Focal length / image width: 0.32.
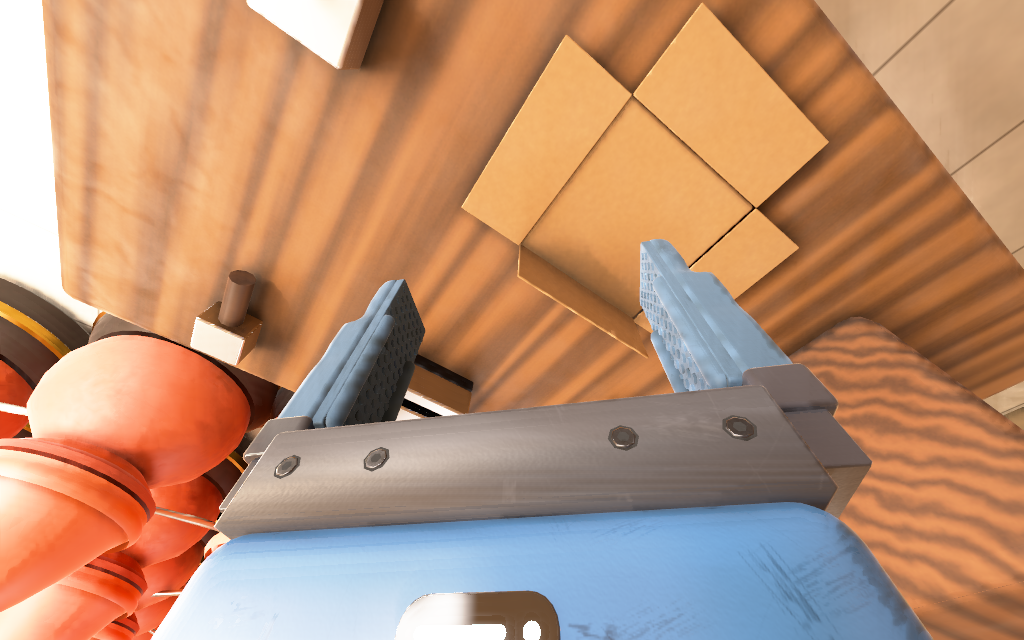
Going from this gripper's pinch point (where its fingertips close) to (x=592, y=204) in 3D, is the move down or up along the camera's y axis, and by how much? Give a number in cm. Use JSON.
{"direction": "up", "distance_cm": 8.4}

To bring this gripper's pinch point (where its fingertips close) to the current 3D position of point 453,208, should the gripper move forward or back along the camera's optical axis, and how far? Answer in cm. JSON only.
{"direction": "forward", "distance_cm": 16.7}

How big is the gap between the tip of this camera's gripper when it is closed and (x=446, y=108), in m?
0.200

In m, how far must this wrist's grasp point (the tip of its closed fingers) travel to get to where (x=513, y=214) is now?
0.174

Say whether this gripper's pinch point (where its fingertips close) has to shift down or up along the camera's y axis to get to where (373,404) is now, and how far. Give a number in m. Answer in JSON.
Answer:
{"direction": "down", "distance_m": 0.039}

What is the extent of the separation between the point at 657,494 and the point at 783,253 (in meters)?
0.355

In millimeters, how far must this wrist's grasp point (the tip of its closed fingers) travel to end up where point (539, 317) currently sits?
232

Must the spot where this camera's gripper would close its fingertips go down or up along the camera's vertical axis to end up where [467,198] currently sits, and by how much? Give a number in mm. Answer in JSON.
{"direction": "up", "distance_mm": 89}

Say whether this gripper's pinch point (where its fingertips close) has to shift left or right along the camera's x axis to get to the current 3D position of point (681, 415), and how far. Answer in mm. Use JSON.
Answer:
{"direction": "right", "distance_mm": 24}

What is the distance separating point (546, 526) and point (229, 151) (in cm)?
38.5

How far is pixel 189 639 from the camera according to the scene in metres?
0.046

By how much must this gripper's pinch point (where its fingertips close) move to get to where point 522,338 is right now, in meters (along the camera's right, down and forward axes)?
(0.007, 0.033, 0.247)

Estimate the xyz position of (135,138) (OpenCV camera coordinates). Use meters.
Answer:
(-0.309, -0.149, 0.298)

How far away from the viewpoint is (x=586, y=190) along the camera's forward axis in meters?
0.297

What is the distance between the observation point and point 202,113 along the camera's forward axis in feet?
0.935

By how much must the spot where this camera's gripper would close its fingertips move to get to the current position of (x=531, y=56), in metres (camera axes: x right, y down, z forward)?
(0.009, -0.173, 0.102)

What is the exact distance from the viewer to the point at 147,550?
145.7 cm

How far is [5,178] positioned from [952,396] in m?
2.106

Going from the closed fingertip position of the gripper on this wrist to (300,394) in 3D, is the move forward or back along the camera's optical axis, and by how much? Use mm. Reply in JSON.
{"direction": "back", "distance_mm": 53}

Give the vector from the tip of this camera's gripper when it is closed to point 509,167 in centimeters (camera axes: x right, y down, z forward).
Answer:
(-0.7, -10.8, 13.4)
